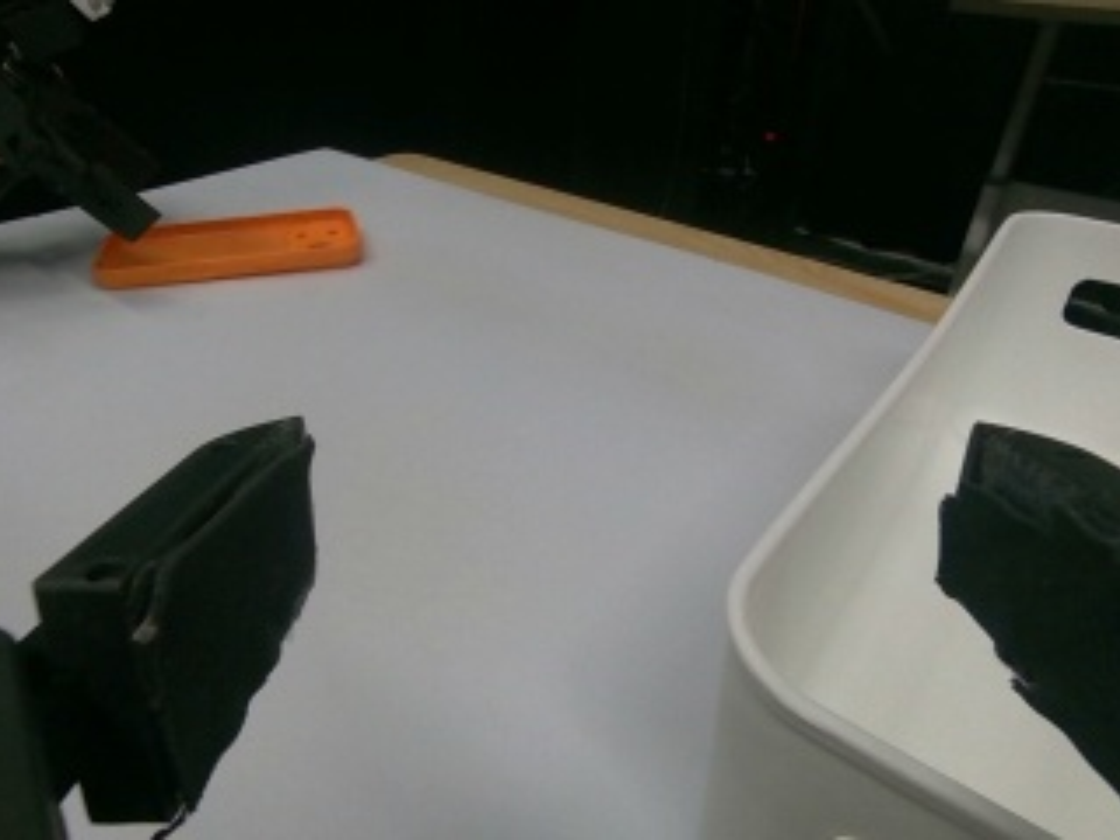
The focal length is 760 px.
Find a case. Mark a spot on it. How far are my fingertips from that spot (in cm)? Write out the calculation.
Where the fingertips would meet: at (611, 462), depth ≈ 11.2 cm
Case: at (232, 246), depth ≈ 48.1 cm
Ahead = object depth - fingertip depth = 48.1 - 11.2 = 36.9 cm
Right of the fingertips ≈ -21.1 cm
Down from the fingertips ≈ -11.5 cm
Distance = sqrt(ahead^2 + right^2 + down^2) = sqrt(36.9^2 + (-21.1)^2 + (-11.5)^2) = 44.0 cm
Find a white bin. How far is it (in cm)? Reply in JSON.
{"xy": [1037, 351], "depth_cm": 30.9}
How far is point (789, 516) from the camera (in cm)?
13.9
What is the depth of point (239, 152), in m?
1.120
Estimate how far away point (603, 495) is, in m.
0.292
